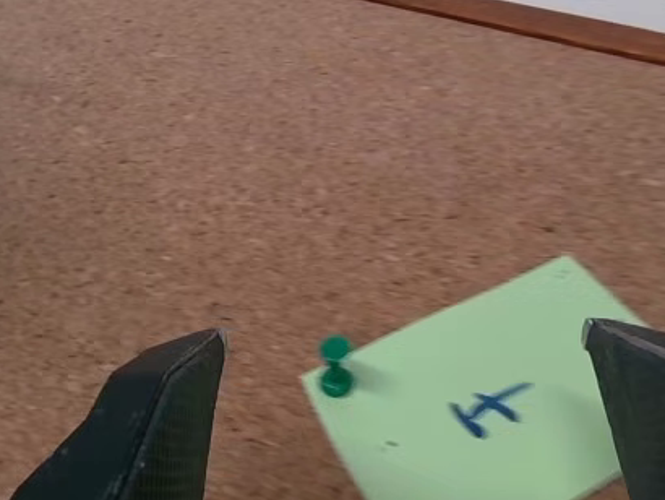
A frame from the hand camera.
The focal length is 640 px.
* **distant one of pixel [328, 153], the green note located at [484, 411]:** pixel [328, 153]
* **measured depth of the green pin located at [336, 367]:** 5.3 inches
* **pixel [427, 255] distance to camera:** 6.3 inches
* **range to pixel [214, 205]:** 7.1 inches
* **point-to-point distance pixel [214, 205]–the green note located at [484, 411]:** 3.7 inches
